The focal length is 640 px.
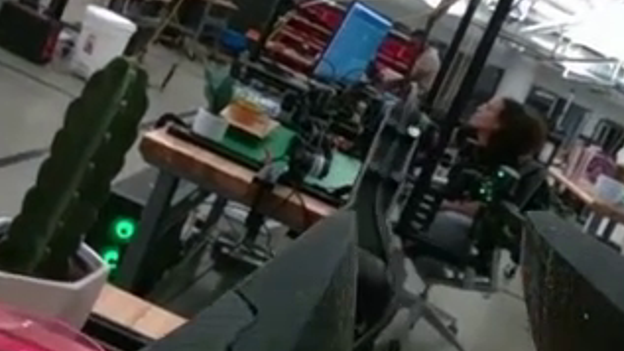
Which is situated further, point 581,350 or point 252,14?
point 252,14

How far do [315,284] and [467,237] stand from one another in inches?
88.91

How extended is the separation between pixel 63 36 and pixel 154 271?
3.95 meters

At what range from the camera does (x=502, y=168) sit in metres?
2.16

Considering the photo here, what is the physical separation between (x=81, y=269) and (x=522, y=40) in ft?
17.33

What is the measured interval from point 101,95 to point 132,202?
1.70m

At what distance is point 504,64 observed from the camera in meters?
5.46

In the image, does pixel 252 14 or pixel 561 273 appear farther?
pixel 252 14

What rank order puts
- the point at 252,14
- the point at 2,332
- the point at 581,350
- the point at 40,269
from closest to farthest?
the point at 581,350 → the point at 2,332 → the point at 40,269 → the point at 252,14

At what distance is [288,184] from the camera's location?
2.05 metres

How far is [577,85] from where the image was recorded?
17.307 ft

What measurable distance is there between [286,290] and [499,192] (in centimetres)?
214.5

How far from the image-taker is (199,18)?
5.63 meters

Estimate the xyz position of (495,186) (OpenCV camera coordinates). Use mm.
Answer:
(631, 38, 2140)

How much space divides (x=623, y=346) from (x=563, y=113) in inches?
224.57

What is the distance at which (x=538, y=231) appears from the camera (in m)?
0.10

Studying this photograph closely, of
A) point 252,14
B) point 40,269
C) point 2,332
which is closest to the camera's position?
point 2,332

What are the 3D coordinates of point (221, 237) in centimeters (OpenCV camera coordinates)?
(-39.6, 27.5, 297.3)

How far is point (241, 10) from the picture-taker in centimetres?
556.9

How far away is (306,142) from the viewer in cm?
224.4

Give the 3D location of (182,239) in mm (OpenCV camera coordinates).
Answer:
(-508, 251, 2653)

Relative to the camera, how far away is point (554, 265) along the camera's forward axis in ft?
0.28
